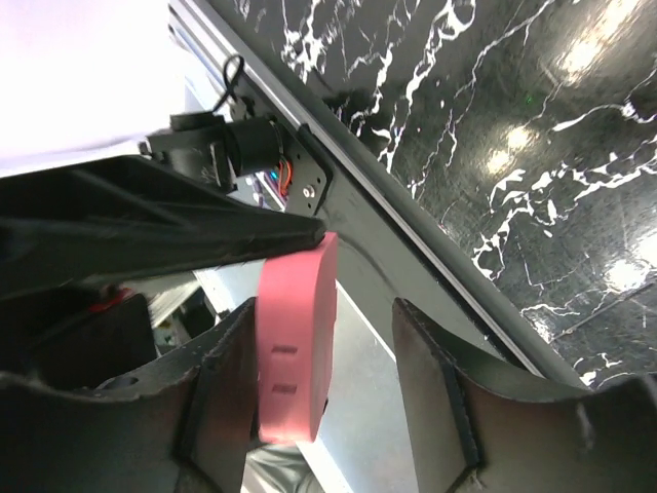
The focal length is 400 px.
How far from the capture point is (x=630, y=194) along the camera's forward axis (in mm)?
227

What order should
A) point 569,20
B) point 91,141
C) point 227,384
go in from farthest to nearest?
point 91,141
point 569,20
point 227,384

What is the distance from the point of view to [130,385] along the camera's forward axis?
68 mm

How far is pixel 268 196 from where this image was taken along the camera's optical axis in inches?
21.37

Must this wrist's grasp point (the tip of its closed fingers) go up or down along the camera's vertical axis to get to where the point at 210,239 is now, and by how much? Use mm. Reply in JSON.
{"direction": "up", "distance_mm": 22}

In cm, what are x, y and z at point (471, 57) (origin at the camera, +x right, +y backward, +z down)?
(9.5, -27.2, -13.2)

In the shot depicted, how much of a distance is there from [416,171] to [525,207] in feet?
0.318

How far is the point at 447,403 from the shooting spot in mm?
76

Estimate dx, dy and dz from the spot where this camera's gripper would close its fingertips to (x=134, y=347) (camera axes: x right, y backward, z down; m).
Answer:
(-0.080, -0.017, 0.021)

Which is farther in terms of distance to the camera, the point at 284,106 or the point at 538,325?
the point at 284,106

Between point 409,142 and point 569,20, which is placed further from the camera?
point 409,142

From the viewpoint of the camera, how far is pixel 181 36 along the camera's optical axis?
0.594 m

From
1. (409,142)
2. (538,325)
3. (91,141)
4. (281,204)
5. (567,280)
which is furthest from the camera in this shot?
(91,141)

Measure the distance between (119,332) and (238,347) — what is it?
0.262ft

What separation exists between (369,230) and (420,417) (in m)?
0.317

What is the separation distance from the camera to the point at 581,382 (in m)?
0.288

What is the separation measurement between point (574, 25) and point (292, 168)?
12.10 inches

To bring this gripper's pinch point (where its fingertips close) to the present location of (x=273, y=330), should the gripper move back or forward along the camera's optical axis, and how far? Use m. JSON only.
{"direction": "back", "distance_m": 0.035}

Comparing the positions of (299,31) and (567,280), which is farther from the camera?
(299,31)

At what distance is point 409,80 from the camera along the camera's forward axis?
316mm

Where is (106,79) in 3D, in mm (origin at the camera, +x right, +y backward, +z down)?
(-348, -612, -264)

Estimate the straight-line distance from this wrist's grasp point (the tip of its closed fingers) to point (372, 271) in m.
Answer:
0.282

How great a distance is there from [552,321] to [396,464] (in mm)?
336

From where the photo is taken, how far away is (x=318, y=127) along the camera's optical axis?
1.390ft

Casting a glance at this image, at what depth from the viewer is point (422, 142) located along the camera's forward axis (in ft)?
1.073

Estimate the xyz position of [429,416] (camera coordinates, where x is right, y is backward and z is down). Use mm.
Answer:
(22, -90, 37)

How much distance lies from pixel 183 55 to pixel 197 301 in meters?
2.449
